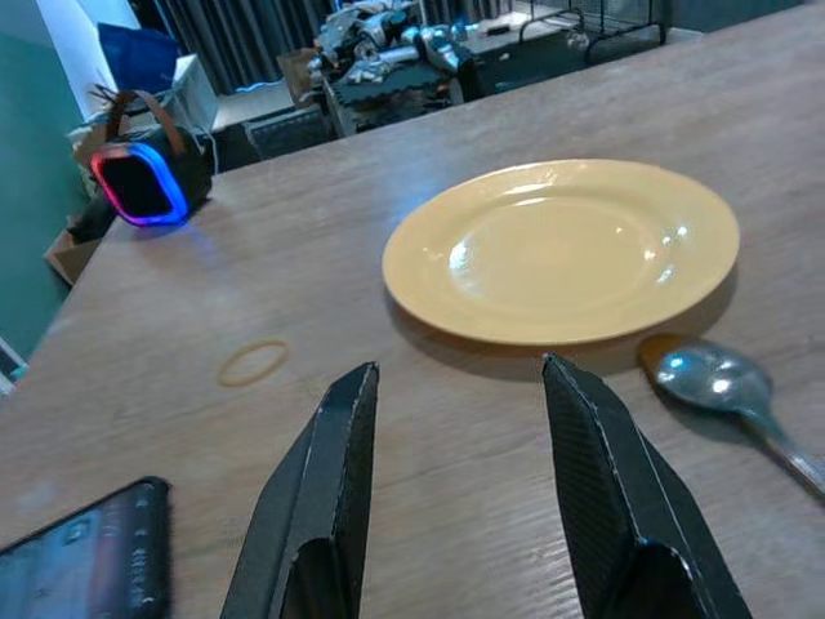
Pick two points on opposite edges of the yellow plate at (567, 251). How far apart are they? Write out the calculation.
True size ≈ 20.4 cm
Edges: (383, 268), (737, 236)
Size in pixels = √((737 - 383)² + (268 - 236)²) = 355 px
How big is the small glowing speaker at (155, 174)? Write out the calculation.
True size ≈ 12.6 cm
Edges: (107, 127), (193, 212)
Size in pixels = √((193 - 107)² + (212 - 127)²) = 121 px
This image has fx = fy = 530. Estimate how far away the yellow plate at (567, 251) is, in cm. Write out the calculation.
Depth = focal length × true size / size in pixels = 530 × 20.4 / 355 = 30.5 cm
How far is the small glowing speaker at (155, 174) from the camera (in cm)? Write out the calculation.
Depth = focal length × true size / size in pixels = 530 × 12.6 / 121 = 55.2 cm
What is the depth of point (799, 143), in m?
0.378
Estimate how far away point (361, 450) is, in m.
0.089
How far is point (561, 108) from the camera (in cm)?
55.6
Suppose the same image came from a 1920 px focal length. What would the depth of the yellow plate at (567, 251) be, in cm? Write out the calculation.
Depth = focal length × true size / size in pixels = 1920 × 20.4 / 355 = 110.3 cm
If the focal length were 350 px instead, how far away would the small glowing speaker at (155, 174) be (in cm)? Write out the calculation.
Depth = focal length × true size / size in pixels = 350 × 12.6 / 121 = 36.4 cm
